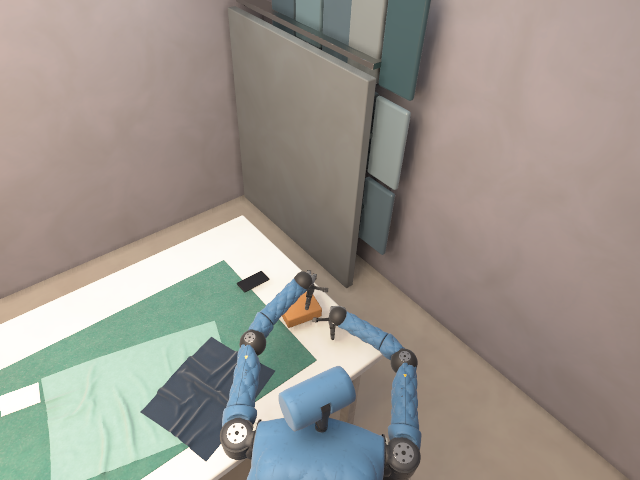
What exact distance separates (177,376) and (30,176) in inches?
66.46

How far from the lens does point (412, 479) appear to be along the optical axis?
236.7 cm

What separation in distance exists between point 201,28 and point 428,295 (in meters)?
2.15

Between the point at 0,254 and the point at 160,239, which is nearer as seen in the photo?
the point at 0,254

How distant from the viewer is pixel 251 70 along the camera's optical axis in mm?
3055

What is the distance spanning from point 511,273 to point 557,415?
0.84 metres

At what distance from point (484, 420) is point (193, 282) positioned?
5.523ft

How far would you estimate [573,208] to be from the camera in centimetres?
203.7

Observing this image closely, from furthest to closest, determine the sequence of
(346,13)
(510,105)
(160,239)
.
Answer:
1. (160,239)
2. (346,13)
3. (510,105)

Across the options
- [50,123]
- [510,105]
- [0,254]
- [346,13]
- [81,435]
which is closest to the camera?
[81,435]

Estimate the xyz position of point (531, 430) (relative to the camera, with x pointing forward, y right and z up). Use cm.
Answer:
(257.1, 111.1, -100.1)

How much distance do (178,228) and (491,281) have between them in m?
2.25

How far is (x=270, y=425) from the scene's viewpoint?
1.47 meters

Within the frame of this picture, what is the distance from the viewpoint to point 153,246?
3.50 m

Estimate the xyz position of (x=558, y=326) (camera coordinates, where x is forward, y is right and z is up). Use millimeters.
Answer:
(2353, 1147, -416)

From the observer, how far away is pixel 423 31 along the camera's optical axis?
2.06 metres

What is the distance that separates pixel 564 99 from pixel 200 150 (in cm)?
238.6

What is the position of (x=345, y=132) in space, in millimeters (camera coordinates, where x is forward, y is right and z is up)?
(2570, 134, 565)

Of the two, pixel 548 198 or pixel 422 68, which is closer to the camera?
pixel 548 198

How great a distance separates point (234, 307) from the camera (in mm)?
2152

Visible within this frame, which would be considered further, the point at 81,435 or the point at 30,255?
the point at 30,255

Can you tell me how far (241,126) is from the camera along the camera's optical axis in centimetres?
347.8

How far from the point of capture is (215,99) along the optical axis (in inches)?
130.26
